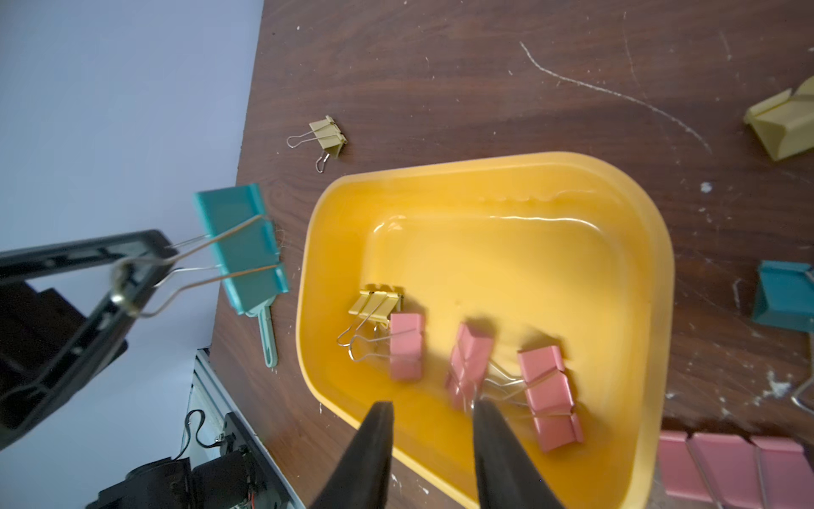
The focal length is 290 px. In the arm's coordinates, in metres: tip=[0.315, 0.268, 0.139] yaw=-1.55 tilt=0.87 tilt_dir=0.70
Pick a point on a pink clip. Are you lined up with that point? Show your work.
Pink clip: pixel (558, 430)
Spot straight below the gripper: (521, 369)
Gap right in the image ≈ 0.018 m
Gap up in the image ≈ -0.030 m
Image right, in the arm's axes = (cos(yaw), sin(yaw)) = (cos(-1.55), sin(-1.55)) = (0.021, -1.000)
Image up, in the arm's axes = (-sin(yaw), cos(yaw)) = (1.000, 0.021)
Move = gap right × image right + gap up × image up = 0.018 × (0.021, -1.000) + (-0.030) × (1.000, 0.021) = (-0.030, -0.019) m
Goal = tip + move = (0.315, 0.268) + (-0.030, -0.019) = (0.285, 0.249) m
Length of the move = √((-0.030)² + (-0.019)²) = 0.036 m
Lined up (within 0.02 m)? 0.036 ≥ 0.02, so no
